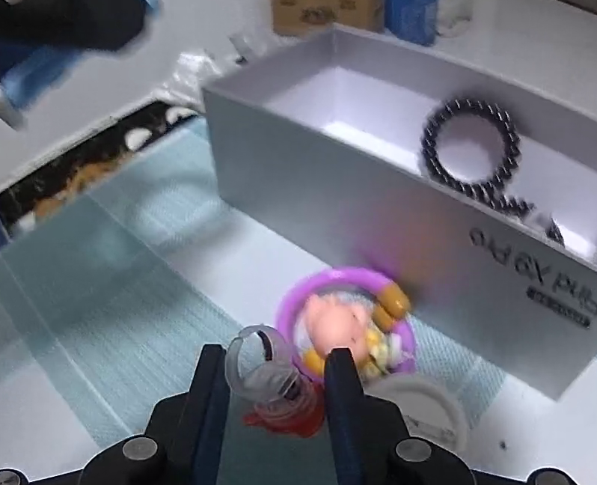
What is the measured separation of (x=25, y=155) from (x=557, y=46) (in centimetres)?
174.5

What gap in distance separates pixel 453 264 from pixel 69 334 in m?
0.15

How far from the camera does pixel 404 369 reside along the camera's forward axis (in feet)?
0.49

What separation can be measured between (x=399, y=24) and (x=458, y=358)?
1.23 m

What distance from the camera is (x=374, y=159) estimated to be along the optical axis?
14.3 centimetres

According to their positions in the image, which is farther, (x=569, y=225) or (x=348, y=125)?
(x=348, y=125)

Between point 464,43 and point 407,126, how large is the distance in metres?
1.40

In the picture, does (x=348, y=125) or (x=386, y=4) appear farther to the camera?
(x=386, y=4)

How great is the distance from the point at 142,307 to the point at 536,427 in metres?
0.16

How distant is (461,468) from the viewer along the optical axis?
0.07 meters

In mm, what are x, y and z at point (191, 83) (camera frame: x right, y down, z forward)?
(-244, -368, 1004)

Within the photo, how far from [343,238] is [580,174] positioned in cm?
11.8

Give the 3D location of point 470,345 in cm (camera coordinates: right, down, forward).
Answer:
(6.5, 3.8, 16.2)

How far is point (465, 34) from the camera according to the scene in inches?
57.29

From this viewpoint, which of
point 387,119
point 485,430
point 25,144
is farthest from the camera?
point 25,144

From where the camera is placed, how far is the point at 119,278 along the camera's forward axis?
0.19m

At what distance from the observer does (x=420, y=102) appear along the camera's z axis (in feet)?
0.74

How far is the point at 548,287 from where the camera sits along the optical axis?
0.402 feet

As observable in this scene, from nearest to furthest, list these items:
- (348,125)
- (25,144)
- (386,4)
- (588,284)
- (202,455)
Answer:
(202,455)
(588,284)
(348,125)
(25,144)
(386,4)

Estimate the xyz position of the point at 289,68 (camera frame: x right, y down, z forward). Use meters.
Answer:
(-0.004, -0.088, 0.223)

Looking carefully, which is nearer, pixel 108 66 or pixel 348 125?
pixel 348 125

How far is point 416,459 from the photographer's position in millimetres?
74

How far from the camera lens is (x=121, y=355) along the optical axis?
0.17 m
